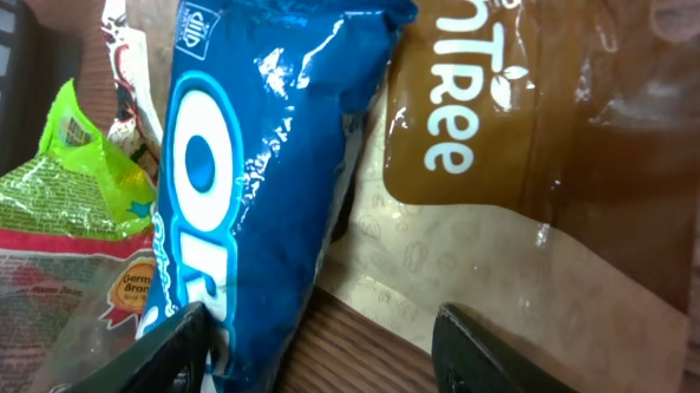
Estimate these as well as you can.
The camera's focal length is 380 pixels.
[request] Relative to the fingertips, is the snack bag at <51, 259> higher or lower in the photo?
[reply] higher
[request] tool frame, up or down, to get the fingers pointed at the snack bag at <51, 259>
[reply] down
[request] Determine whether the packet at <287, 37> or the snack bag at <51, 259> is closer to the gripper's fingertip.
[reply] the packet
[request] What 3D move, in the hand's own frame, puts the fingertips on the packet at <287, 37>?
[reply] left 0.6 cm, up 6.6 cm, forward 0.8 cm
